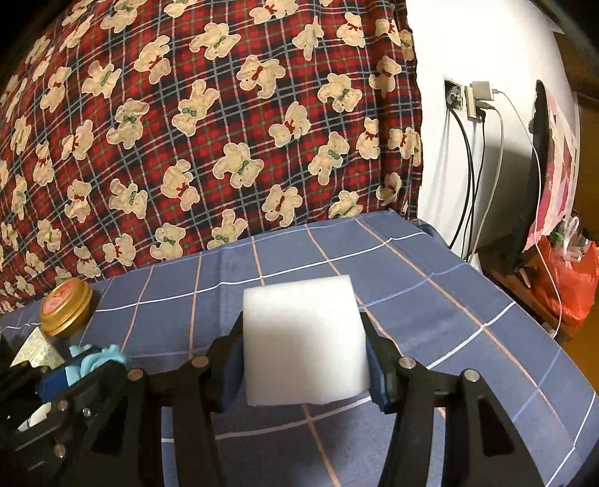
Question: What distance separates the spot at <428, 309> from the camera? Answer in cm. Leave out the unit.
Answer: 20.4

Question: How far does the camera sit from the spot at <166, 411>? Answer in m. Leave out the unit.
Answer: 0.133

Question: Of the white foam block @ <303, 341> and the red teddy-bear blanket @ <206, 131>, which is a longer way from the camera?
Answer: red teddy-bear blanket

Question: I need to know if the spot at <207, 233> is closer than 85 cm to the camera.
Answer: yes

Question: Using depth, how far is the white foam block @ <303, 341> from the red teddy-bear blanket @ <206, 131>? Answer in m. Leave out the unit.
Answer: 0.312

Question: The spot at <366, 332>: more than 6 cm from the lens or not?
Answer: yes

